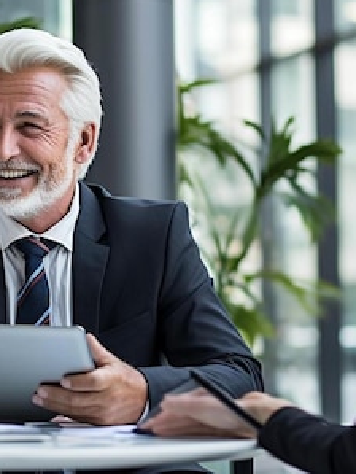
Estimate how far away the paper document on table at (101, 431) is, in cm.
236.3
